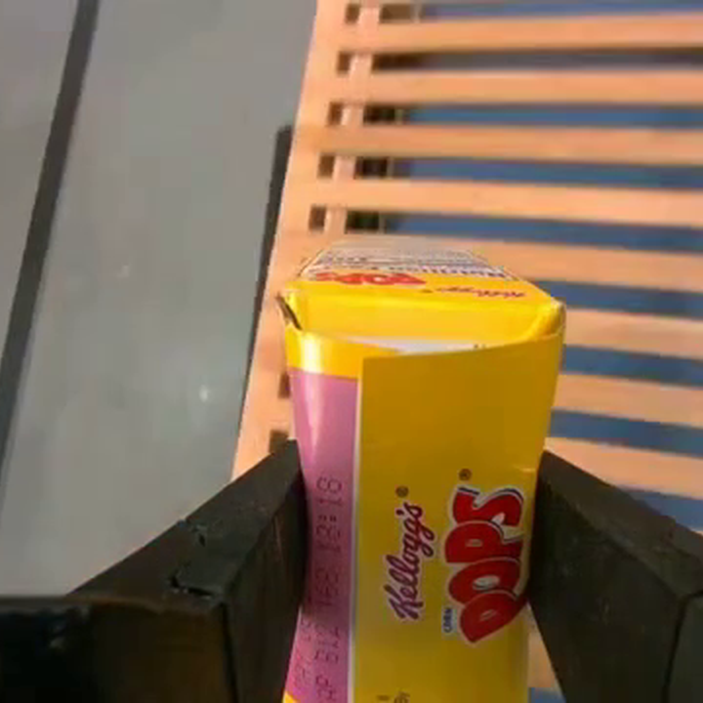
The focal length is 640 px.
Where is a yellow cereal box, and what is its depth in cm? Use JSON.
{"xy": [422, 332], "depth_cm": 9.1}
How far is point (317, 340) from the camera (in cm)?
8.9
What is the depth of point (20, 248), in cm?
160.9
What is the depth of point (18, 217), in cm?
162.6
